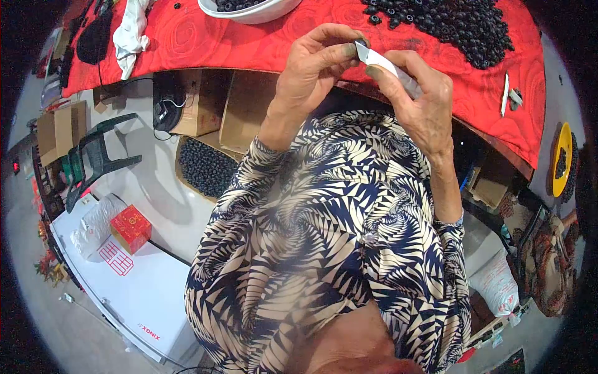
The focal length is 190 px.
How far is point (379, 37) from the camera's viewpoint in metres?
0.189

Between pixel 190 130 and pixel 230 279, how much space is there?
640 millimetres

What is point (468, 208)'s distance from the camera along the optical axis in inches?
30.05

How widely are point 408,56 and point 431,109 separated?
2.13 inches

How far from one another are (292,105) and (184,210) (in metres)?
1.127

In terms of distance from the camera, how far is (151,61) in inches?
9.82

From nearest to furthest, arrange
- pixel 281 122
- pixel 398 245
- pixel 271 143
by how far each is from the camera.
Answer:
pixel 398 245 → pixel 281 122 → pixel 271 143

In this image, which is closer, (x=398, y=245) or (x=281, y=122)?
(x=398, y=245)

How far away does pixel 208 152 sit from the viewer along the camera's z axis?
0.672 metres

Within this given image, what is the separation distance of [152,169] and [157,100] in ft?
1.878

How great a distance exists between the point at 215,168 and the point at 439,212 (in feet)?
2.336

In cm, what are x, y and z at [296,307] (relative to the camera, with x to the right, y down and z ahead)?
(0.0, 8.2, 11.8)

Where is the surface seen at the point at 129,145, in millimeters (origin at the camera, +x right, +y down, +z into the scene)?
(-1149, -321, 919)

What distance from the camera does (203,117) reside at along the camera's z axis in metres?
0.623

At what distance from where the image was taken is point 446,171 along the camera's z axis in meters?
0.177

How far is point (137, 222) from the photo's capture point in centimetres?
109.7

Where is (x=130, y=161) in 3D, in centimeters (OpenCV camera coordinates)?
(-118.5, -21.9, 97.7)

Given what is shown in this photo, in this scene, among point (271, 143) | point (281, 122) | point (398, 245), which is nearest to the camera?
point (398, 245)

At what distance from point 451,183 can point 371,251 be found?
15.6cm

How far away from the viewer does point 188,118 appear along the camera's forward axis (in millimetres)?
594

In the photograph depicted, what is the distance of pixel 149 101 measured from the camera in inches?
29.78

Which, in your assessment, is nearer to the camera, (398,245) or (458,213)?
(398,245)
